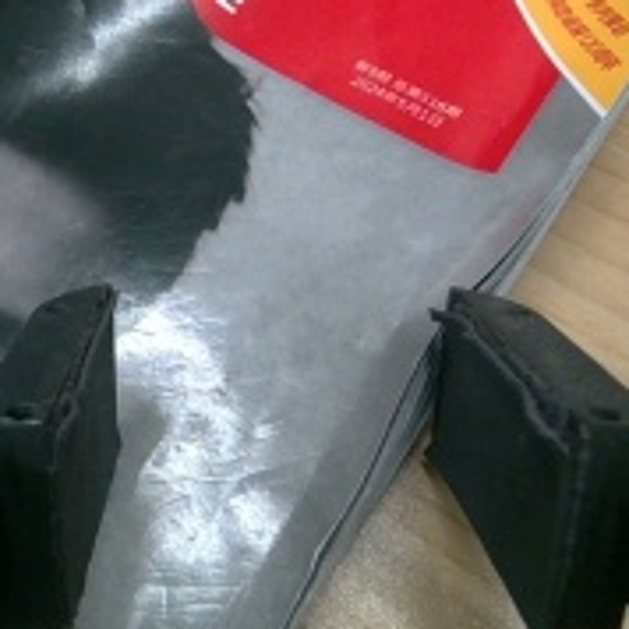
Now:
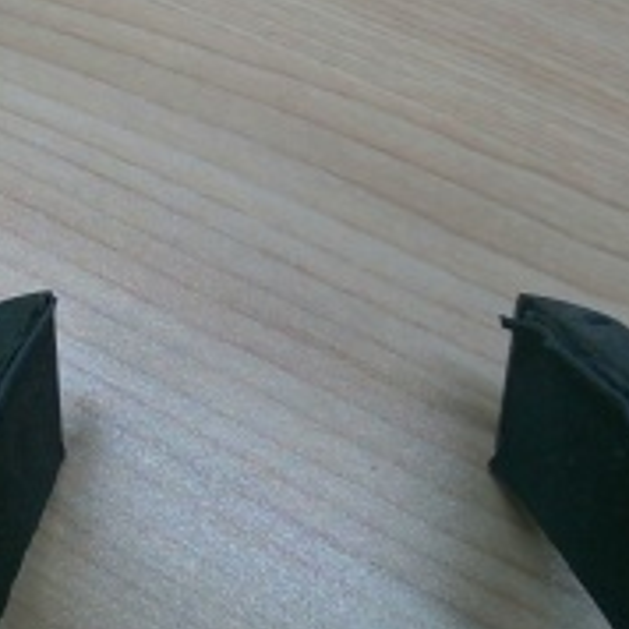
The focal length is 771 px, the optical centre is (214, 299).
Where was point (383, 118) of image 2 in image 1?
out of view
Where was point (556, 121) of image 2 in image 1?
out of view
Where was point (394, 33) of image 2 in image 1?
out of view
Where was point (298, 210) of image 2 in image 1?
[624, 324]
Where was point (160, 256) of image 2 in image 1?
hidden
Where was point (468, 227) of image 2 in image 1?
out of view
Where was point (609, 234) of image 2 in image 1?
out of view
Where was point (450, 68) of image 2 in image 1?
out of view
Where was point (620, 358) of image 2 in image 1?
on the gripper
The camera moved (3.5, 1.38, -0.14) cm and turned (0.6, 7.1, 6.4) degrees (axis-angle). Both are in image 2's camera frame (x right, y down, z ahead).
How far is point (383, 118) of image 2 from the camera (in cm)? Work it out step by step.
In image 1: out of view, so can't triangulate
Estimated depth: about 13.8 cm
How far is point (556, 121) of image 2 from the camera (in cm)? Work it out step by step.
In image 1: out of view, so can't triangulate
Estimated depth: about 13.7 cm
